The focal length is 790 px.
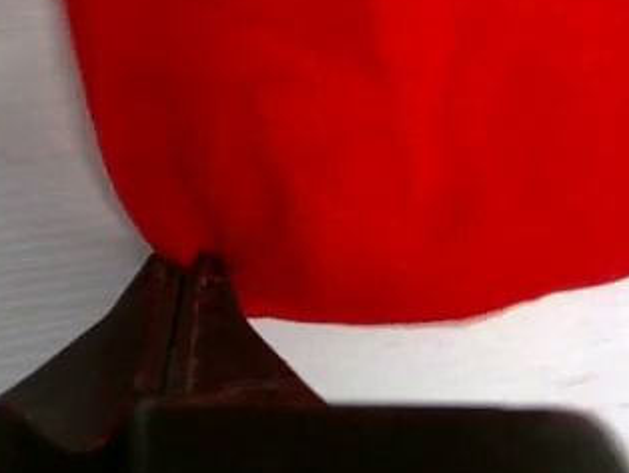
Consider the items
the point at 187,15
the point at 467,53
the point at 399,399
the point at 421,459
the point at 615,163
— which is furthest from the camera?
the point at 399,399

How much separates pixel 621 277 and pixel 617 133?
41mm

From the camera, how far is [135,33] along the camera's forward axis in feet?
0.409

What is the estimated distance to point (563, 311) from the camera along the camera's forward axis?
198 mm

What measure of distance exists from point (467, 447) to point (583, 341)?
18.1 cm

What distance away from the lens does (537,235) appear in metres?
0.178

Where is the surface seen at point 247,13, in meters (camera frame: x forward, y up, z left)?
(0.130, 0.037, 0.011)

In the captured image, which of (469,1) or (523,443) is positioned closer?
(523,443)

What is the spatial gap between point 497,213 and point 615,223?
3.3 centimetres

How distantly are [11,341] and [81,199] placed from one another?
0.032 m

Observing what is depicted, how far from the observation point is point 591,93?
16.3cm

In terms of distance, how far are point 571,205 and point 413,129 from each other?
4.7 cm

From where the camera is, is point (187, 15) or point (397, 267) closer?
point (187, 15)

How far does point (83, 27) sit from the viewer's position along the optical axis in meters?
0.121

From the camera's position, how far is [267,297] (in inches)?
6.31

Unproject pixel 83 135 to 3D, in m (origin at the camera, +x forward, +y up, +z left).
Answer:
(0.131, 0.017, 0.040)

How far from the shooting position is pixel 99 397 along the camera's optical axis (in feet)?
0.264

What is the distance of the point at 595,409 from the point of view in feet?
0.726

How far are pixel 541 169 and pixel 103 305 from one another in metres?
0.093

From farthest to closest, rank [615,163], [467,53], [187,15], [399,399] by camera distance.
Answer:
[399,399] > [615,163] > [467,53] > [187,15]

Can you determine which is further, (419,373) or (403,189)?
(419,373)

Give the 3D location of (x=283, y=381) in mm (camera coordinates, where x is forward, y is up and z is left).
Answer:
(89, -16, 4)

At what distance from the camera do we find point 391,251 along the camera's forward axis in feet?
0.535
